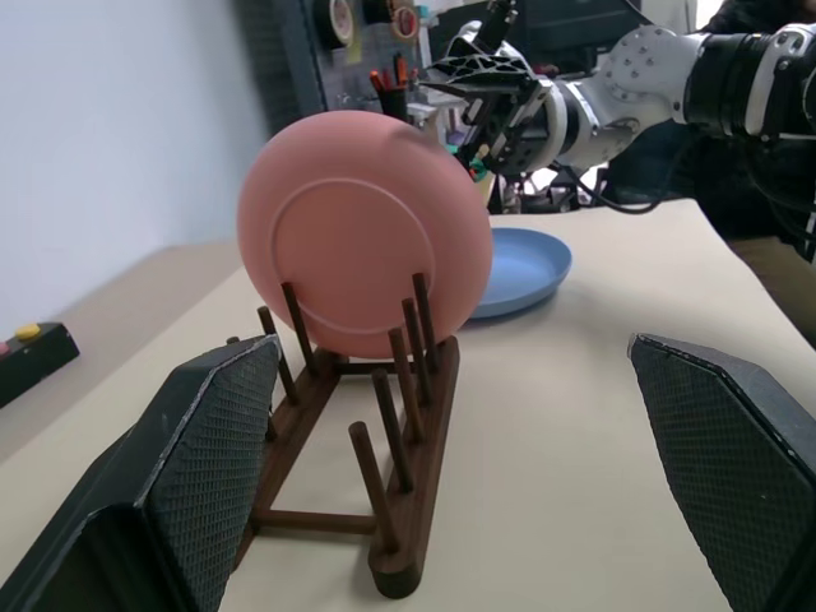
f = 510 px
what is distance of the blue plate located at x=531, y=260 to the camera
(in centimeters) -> About 53.8 cm.
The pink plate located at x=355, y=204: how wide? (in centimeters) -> About 17.3 cm.
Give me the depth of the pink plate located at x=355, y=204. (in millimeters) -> About 319 mm.
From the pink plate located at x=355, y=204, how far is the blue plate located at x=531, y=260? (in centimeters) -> About 27.4 cm.
